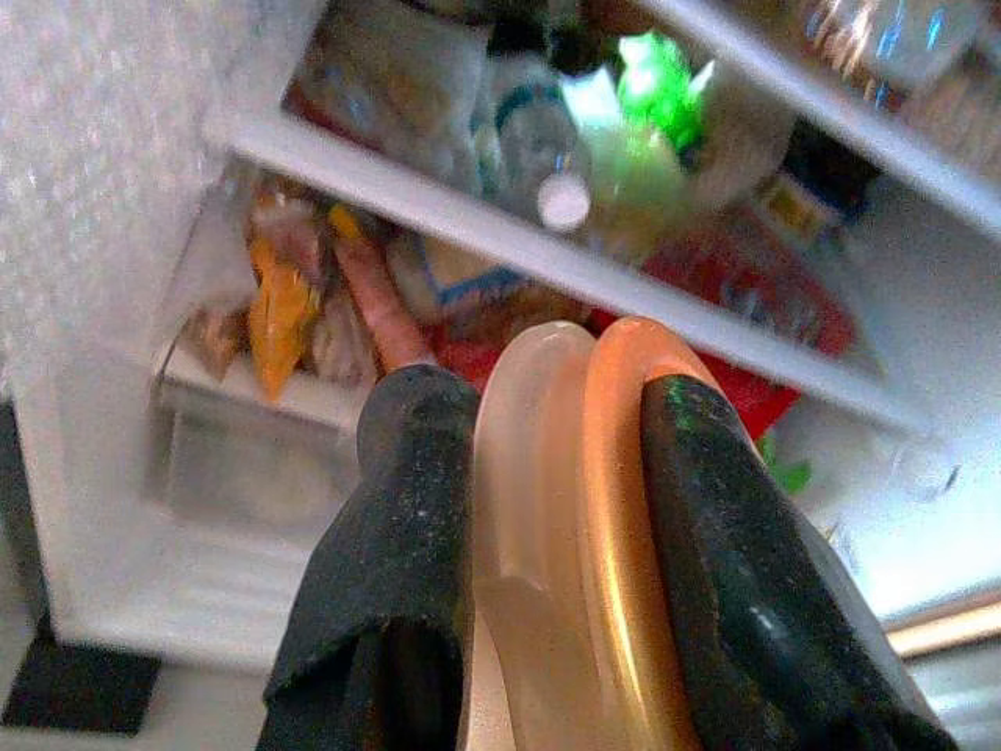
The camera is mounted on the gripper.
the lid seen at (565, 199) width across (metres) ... 0.031
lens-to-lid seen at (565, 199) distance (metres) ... 0.374
